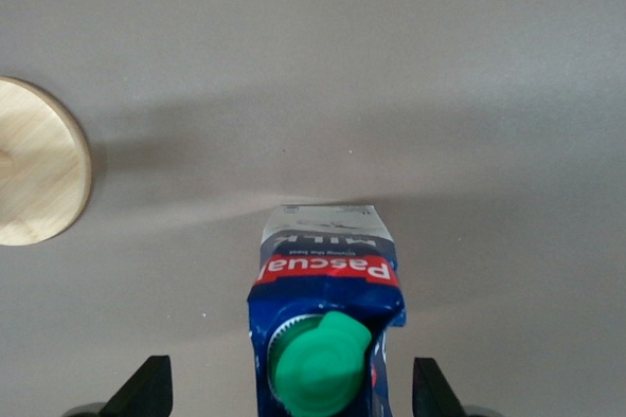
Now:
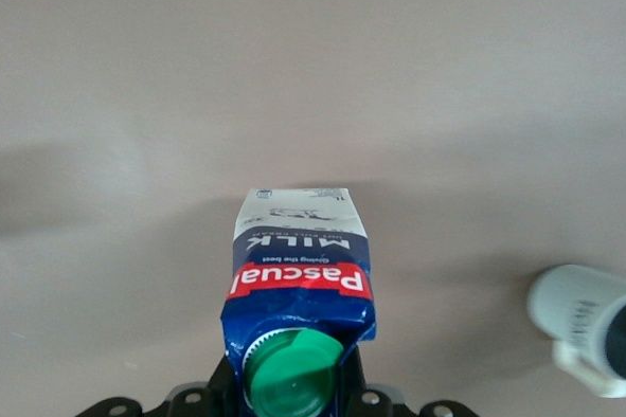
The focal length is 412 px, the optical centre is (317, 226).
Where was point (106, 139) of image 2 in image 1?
[325, 81]
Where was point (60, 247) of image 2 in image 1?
[258, 212]
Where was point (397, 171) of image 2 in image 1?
out of view
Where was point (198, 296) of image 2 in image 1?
[412, 278]
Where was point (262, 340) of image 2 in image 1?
moved
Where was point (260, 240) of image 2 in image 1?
moved
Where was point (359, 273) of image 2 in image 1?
moved
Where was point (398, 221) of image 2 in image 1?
out of view
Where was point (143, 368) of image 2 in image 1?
hidden
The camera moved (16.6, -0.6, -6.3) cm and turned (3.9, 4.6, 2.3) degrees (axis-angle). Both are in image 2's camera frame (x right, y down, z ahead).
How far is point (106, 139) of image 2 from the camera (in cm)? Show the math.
Match in image 1: (325, 81)
Lens distortion: small
Corrected for the turn = (325, 81) rotated by (-3.9, -4.6, -2.3) degrees = (287, 112)
Shift in x = 287 - 106 = 181 px
Pixels from centre = 287 - 317 = -30 px
Depth = (focal length × move right - pixels from centre × move ahead) / shift = (412 × 16.6 - (-30) × (-6.3)) / 181 = (6839.2 - 189) / 181 = 6650.2 / 181 = 36.7 cm
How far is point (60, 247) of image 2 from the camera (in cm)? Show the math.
Match in image 1: (258, 212)
Lens distortion: small
Corrected for the turn = (258, 212) rotated by (-3.9, -4.6, -2.3) degrees = (224, 243)
Shift in x = 224 - 60 = 164 px
Pixels from centre = 224 - 317 = -93 px
Depth = (focal length × move right - pixels from centre × move ahead) / shift = (412 × 16.6 - (-93) × (-6.3)) / 164 = (6839.2 - 585.9) / 164 = 6253.3 / 164 = 38.1 cm
